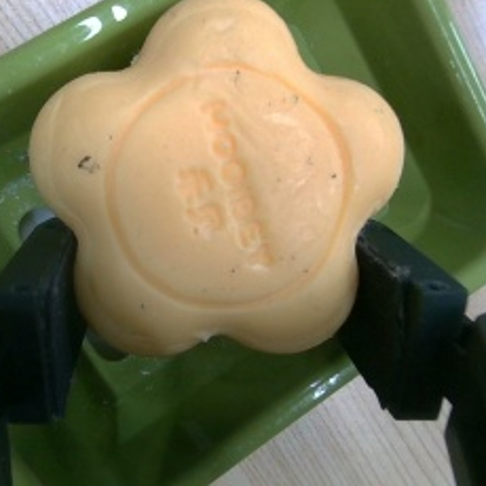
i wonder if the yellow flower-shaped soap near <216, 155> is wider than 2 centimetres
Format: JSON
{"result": true}
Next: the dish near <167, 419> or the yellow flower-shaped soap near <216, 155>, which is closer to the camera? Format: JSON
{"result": "yellow flower-shaped soap"}
